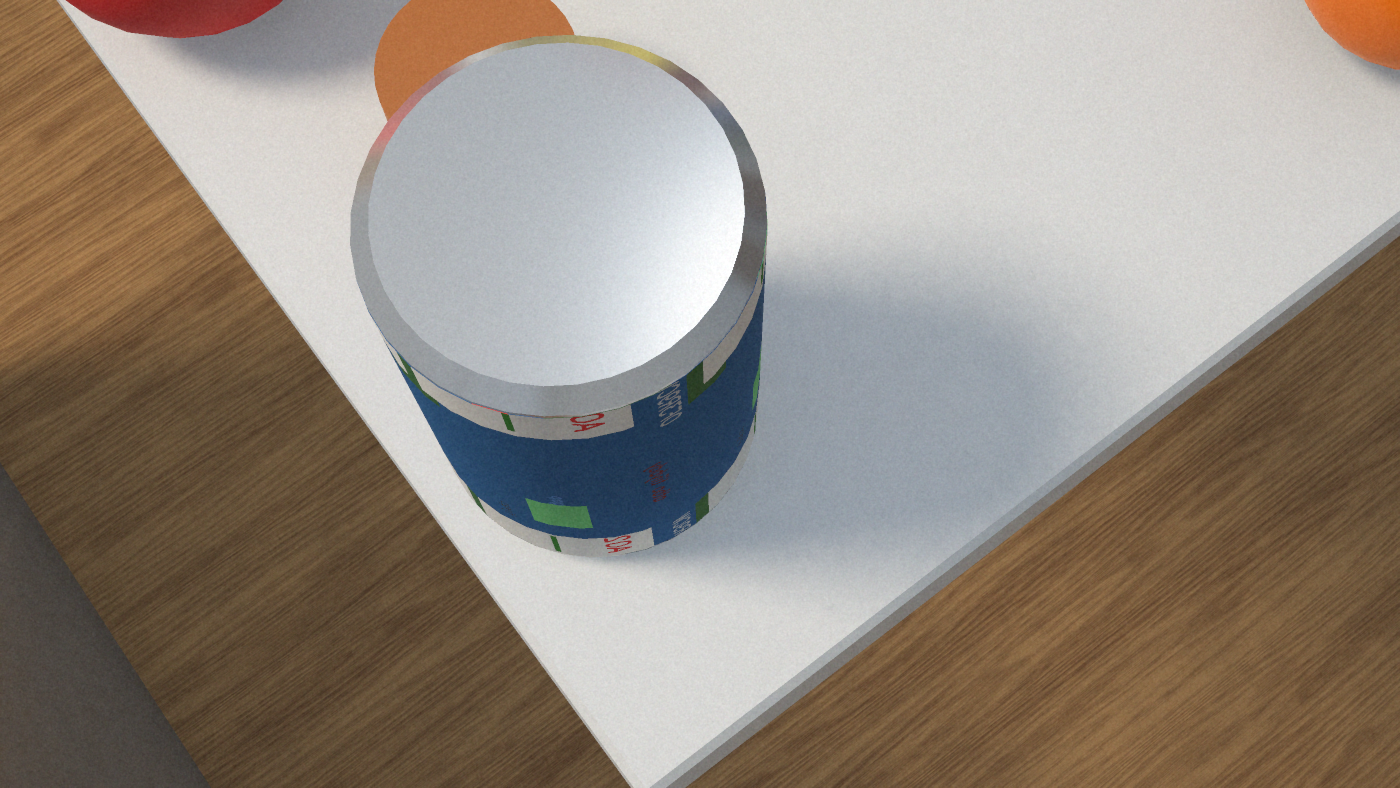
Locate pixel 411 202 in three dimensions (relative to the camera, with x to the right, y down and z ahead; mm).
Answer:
(-51, -34, 300)

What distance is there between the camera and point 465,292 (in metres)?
0.294

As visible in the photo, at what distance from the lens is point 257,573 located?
47.31 inches

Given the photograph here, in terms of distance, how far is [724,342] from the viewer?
298 mm

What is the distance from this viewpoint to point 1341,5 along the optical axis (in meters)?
0.400

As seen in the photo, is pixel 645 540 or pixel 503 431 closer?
pixel 503 431

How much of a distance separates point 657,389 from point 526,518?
82mm

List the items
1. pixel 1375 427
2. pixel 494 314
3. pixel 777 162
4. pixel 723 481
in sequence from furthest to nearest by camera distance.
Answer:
pixel 1375 427, pixel 777 162, pixel 723 481, pixel 494 314

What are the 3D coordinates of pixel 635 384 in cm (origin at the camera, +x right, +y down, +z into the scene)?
(-1.1, -0.2, 29.0)

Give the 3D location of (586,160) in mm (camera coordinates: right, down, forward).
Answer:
(-20, -41, 302)

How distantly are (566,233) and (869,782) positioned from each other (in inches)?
35.78

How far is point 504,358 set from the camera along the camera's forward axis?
0.290 meters

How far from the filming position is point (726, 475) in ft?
1.239

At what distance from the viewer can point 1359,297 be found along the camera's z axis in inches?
49.46

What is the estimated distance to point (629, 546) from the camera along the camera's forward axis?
381 mm

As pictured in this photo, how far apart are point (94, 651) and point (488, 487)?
0.836m

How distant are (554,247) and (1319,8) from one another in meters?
0.217

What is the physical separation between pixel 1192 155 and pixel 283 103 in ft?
0.745

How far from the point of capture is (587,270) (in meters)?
0.295

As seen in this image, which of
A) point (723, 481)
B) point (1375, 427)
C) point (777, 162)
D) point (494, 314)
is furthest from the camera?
point (1375, 427)

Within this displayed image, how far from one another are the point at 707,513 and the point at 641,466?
0.213 ft

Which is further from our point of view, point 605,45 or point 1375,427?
point 1375,427

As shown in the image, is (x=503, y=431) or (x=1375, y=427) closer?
(x=503, y=431)
